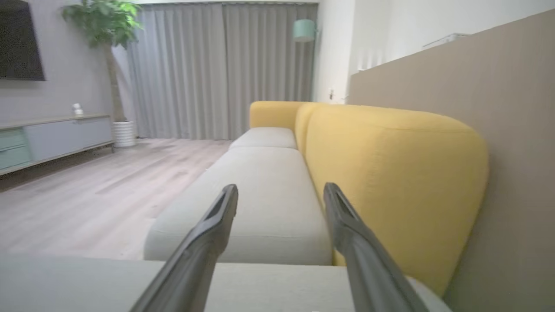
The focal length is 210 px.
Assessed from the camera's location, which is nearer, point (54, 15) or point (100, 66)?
point (54, 15)

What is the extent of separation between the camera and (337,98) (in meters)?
1.950

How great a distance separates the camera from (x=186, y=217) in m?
0.664

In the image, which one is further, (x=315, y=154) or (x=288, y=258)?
(x=315, y=154)

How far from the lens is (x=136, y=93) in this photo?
3.642 m

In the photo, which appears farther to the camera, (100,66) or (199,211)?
(100,66)

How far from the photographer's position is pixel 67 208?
1.384m

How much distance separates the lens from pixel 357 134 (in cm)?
58.5

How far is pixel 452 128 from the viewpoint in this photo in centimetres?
46.3

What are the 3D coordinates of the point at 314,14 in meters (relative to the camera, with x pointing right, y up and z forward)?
(0.578, 2.498, 3.288)

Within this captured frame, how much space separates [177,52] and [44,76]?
1831mm

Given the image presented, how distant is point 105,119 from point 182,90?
1359 millimetres

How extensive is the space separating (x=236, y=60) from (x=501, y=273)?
3847 mm

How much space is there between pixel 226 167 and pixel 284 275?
0.760m

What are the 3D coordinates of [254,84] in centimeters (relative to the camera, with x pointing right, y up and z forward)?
(-38.8, 149.7, 359.5)

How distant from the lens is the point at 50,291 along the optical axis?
1.172 feet

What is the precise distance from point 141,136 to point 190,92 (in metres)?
1.249

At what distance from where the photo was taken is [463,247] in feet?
1.755

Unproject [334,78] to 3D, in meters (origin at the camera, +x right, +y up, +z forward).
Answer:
(0.562, 0.942, 2.102)

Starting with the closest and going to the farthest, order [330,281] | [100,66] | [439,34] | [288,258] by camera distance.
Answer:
1. [330,281]
2. [288,258]
3. [439,34]
4. [100,66]

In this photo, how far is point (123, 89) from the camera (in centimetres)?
338.0

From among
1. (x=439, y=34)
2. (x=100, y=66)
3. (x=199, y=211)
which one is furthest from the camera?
(x=100, y=66)

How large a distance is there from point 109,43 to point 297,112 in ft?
8.890
